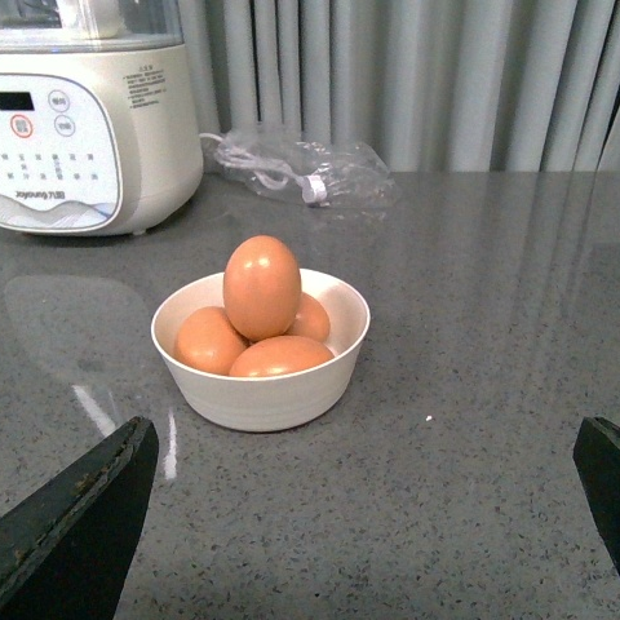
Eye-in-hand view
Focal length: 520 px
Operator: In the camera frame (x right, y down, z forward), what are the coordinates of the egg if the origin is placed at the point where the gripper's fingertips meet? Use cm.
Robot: (-3.4, -3.7, 16.0)
